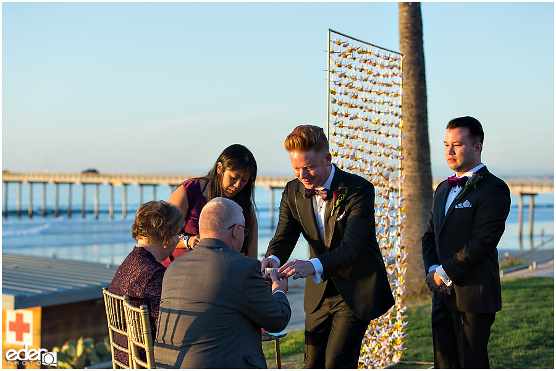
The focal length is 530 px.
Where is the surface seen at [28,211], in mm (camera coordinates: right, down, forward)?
(-24923, 2563, 53281)

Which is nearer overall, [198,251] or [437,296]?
[198,251]

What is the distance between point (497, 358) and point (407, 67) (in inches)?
219

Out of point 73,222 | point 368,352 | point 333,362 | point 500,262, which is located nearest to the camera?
point 333,362

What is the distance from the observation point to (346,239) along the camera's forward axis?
9.94 feet

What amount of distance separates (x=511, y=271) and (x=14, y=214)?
5200cm

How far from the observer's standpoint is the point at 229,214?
2727mm

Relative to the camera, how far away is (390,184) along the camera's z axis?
5.27m

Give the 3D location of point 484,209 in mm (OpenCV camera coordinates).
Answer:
(1238, 147, 3203)

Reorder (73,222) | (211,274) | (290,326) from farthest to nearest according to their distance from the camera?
(73,222)
(290,326)
(211,274)

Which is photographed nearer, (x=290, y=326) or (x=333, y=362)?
(x=333, y=362)

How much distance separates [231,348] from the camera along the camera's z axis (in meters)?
2.56

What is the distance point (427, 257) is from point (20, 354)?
592 cm

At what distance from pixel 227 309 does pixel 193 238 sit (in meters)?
1.56

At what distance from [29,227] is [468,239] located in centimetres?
3996

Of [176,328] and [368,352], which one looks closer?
[176,328]

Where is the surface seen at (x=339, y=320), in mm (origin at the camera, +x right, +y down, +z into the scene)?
(365, 801, 3162)

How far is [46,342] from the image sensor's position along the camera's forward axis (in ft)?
24.3

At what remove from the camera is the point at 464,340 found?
3273mm

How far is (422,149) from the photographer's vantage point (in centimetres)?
962

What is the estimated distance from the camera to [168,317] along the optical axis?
2.61 meters

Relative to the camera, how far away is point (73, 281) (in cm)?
814

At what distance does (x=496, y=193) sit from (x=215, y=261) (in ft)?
5.75
